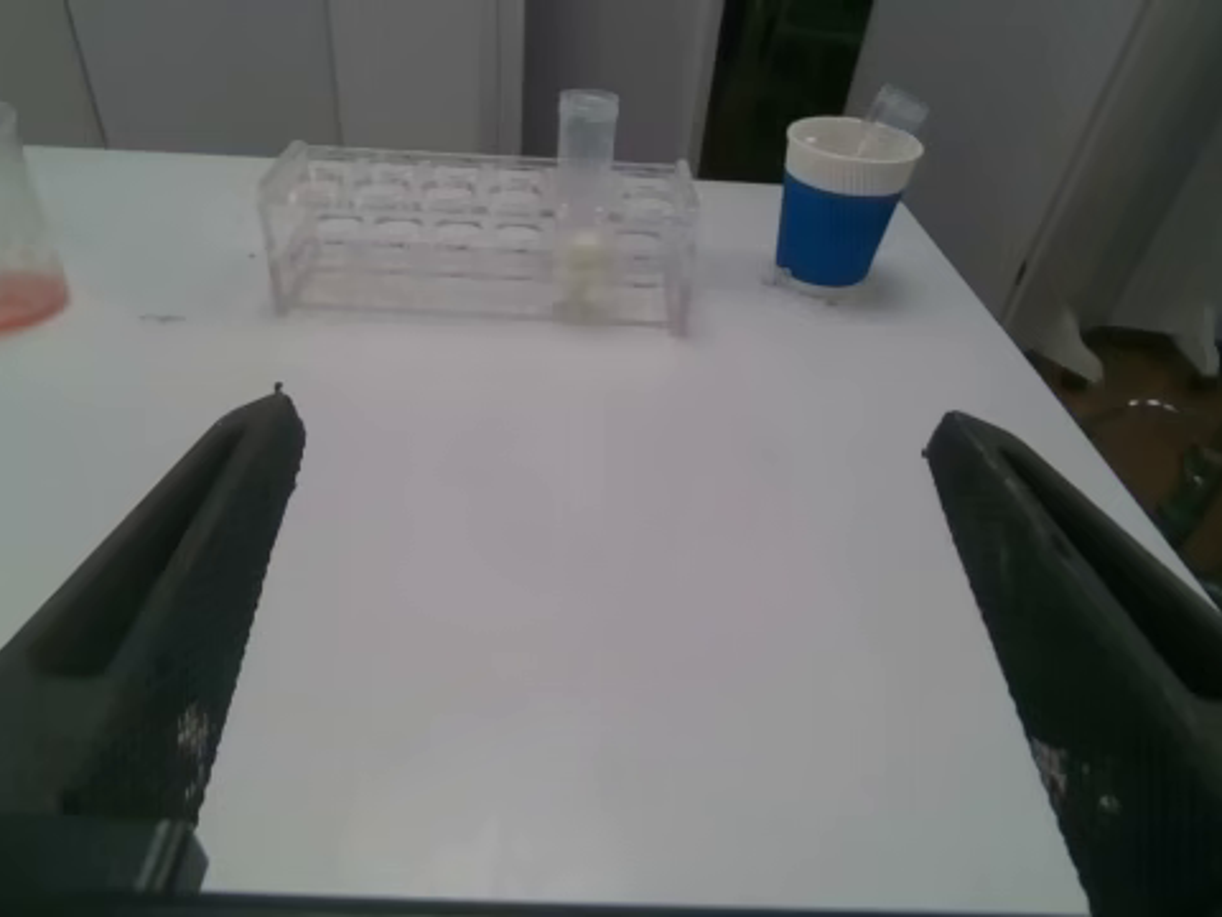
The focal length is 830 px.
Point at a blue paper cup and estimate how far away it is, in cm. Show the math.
Location: (849, 161)
Opposite edges: (842, 289), (857, 122)
Span in pixels = √((857 − 842)² + (289 − 122)²) = 168 px
Actual span ≈ 10.1 cm
Distance = focal length × actual span ÷ span in pixels = 830 × 10.1 ÷ 168 = 49.9 cm
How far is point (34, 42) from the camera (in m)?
1.254
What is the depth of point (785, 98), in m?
2.491
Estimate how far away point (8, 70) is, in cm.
127.3
